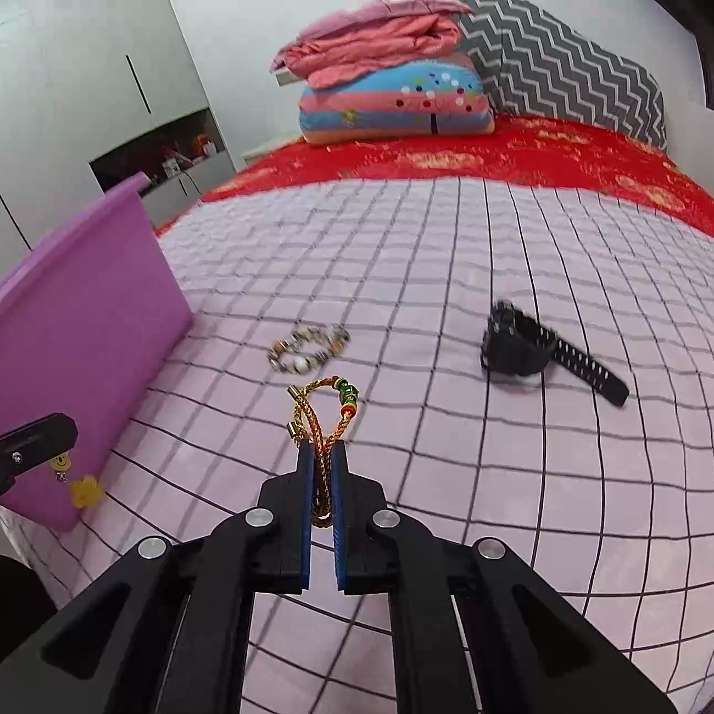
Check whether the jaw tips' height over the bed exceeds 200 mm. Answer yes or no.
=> No.
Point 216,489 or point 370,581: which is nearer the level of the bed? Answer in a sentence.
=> Point 216,489 is lower.
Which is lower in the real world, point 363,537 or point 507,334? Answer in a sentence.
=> Point 507,334 is lower.
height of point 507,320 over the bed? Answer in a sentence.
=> Its height is 43 mm.
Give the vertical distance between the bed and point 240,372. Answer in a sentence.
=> It's 0 mm up.
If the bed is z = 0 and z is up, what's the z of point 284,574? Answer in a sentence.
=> It's 137 mm up.
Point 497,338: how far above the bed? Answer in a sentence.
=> It's 36 mm up.
